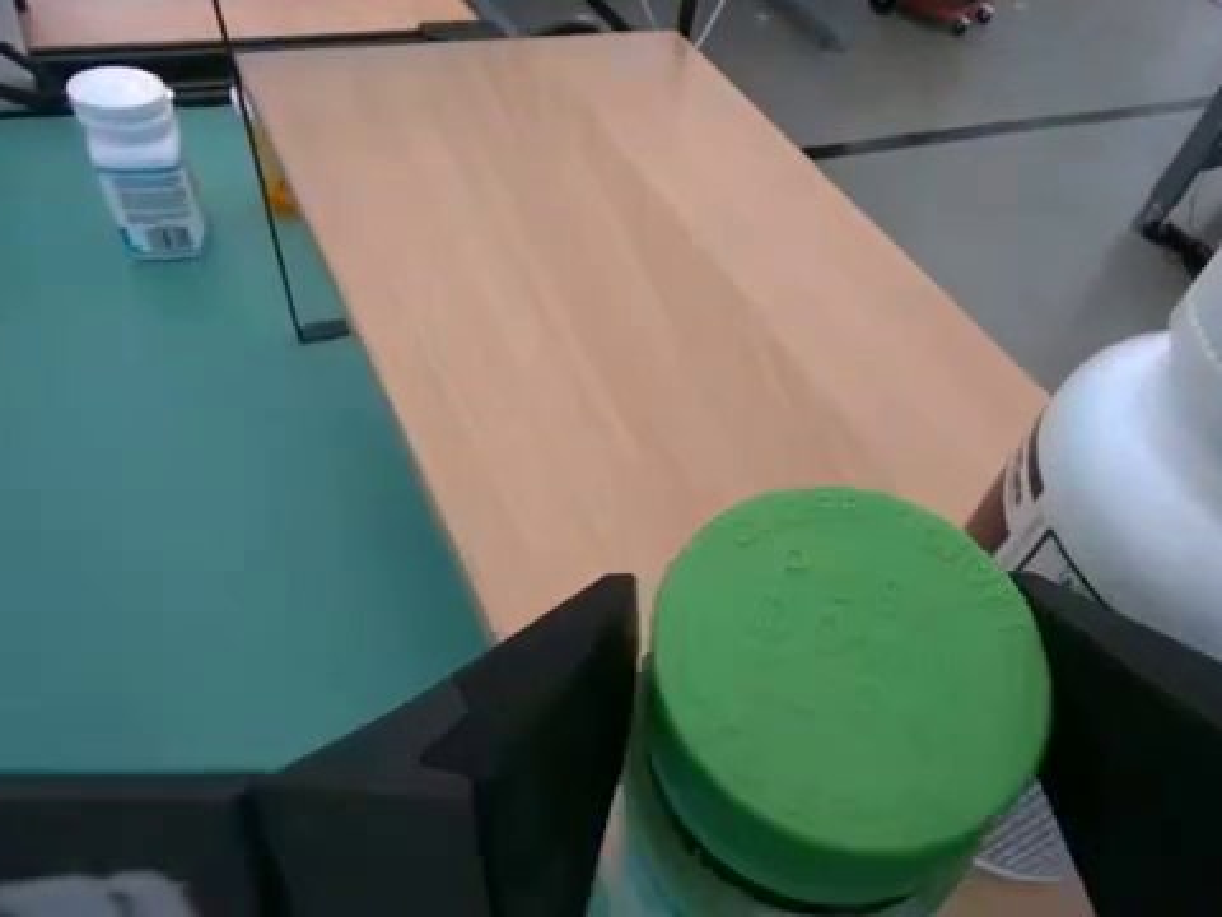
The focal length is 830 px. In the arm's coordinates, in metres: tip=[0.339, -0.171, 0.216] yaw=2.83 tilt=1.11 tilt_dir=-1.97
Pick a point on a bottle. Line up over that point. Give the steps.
Bottle: at (118, 98)
Spot straight below the gripper: (817, 602)
Error right in the picture ~ -0.283 m
Error up in the picture ~ 0.324 m
Picture right, in the arm's axes = (cos(yaw), sin(yaw)) = (cos(2.83), sin(2.83)) = (-0.952, 0.307)
Picture up, in the arm's axes = (-sin(yaw), cos(yaw)) = (-0.307, -0.952)
Move = error right * picture right + error up * picture up = -0.283 * (-0.952, 0.307) + 0.324 * (-0.307, -0.952) = (0.170, -0.395) m
Target = tip + move = (0.339, -0.171) + (0.170, -0.395) = (0.509, -0.566) m
Distance to move = sqrt(0.170**2 + (-0.395)**2) = 0.430 m
Lined up before moving (within 0.02 m)? 0.430 >= 0.02, so no
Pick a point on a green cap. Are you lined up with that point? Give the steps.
Green cap: at (849, 699)
Spot straight below the gripper: (817, 602)
Error right in the picture ~ -0.002 m
Error up in the picture ~ -0.023 m
Picture right, in the arm's axes = (cos(yaw), sin(yaw)) = (cos(2.83), sin(2.83)) = (-0.952, 0.307)
Picture up, in the arm's axes = (-sin(yaw), cos(yaw)) = (-0.307, -0.952)
Move = error right * picture right + error up * picture up = -0.002 * (-0.952, 0.307) + (-0.023) * (-0.307, -0.952) = (0.009, 0.021) m
Target = tip + move = (0.339, -0.171) + (0.009, 0.021) = (0.348, -0.150) m
Distance to move = sqrt(0.009**2 + 0.021**2) = 0.023 m
Lined up (within 0.02 m)? 0.023 >= 0.02, so no
